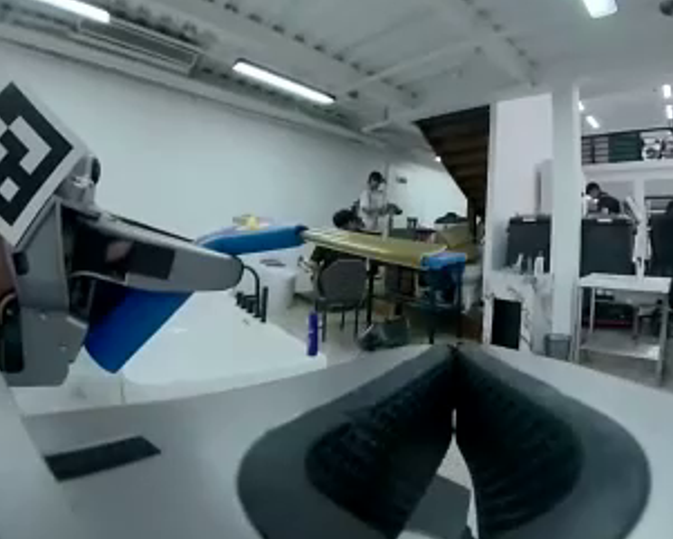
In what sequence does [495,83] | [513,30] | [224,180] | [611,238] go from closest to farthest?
[513,30] → [611,238] → [495,83] → [224,180]

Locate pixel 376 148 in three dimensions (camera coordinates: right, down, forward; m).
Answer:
(0.664, -2.172, 5.923)

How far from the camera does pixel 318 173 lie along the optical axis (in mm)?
5570

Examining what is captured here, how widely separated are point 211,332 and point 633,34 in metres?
4.021

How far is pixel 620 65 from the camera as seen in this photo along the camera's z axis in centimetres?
206.5

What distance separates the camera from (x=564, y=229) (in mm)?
2742

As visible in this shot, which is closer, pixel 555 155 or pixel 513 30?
pixel 513 30

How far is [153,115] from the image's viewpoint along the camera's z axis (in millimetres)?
4199

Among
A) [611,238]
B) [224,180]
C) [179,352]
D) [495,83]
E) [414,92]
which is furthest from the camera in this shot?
[224,180]

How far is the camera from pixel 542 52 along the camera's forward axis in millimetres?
2493

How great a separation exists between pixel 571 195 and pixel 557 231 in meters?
0.385

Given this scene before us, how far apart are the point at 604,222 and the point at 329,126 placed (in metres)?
4.145

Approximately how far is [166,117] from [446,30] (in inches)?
147.50

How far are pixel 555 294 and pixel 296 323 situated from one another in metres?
3.394

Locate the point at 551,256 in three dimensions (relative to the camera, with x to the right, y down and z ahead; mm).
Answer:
(2031, -38, 2853)

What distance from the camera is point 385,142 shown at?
5562mm

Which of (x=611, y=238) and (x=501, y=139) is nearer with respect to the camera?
(x=611, y=238)

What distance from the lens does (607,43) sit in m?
1.995

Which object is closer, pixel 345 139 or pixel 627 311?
pixel 627 311

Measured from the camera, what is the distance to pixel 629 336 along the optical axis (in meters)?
2.493

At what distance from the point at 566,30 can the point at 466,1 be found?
40.88 inches

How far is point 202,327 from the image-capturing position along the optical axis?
1.927 meters

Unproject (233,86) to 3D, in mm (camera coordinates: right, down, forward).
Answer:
(-1597, -2465, 4486)
